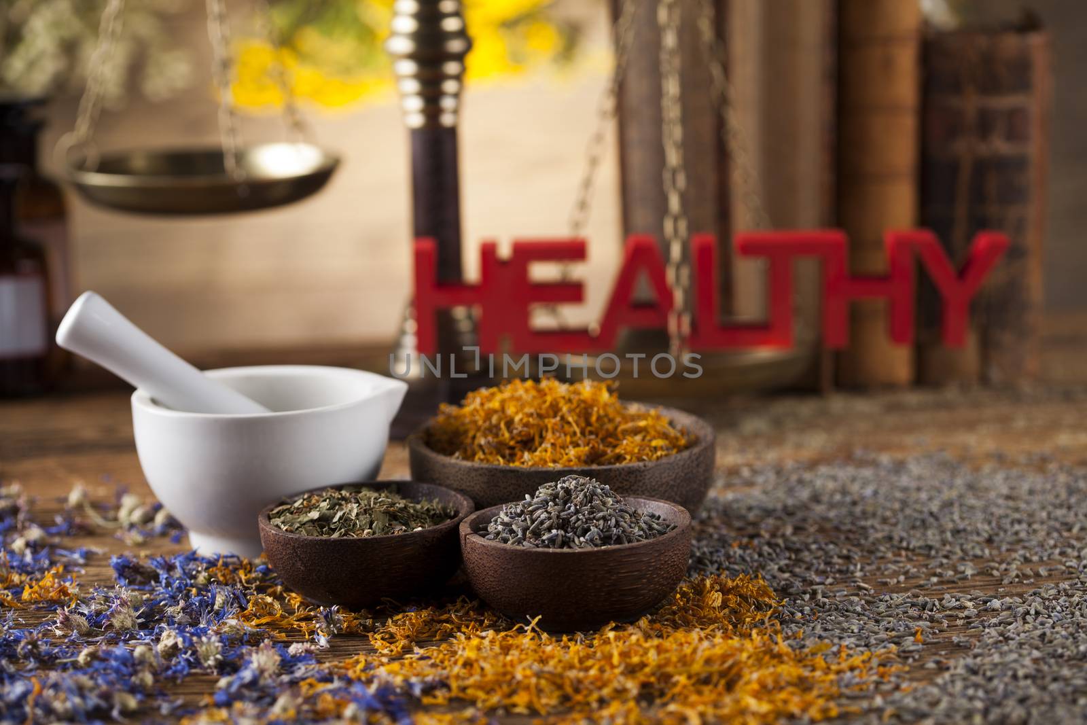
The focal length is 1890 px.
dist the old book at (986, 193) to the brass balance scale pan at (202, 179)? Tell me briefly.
Somewhere around 17.2 inches.
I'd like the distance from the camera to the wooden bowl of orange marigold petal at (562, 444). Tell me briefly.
Somewhere near 30.3 inches.
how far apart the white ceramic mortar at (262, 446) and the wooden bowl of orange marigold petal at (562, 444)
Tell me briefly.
Straight line: 4.7 inches.
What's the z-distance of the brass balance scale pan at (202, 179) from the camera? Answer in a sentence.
The camera is 37.0 inches from the brass balance scale pan at (202, 179).
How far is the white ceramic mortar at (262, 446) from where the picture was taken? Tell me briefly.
Somewhere near 29.5 inches.
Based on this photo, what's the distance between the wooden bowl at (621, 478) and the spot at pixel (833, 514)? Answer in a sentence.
The distance is about 5.3 inches.
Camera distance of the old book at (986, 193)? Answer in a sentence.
It's roughly 41.9 inches from the lens.
